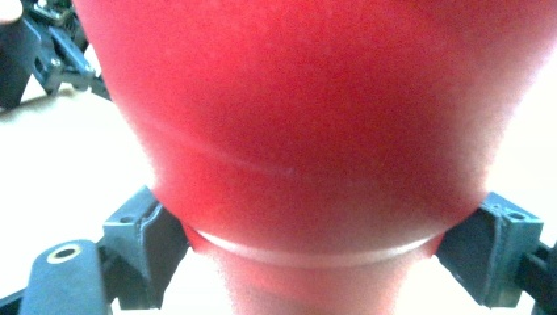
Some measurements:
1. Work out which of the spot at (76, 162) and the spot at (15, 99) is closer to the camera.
the spot at (76, 162)
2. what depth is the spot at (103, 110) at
around 26.3 centimeters
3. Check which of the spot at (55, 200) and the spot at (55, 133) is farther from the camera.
the spot at (55, 133)
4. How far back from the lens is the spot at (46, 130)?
around 24.1 centimeters
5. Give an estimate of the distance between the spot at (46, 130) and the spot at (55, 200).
around 9.6 centimeters
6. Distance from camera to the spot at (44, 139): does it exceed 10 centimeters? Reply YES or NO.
YES
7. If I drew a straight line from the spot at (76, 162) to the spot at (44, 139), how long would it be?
around 5.2 centimeters
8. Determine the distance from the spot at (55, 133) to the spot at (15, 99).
around 6.2 centimeters
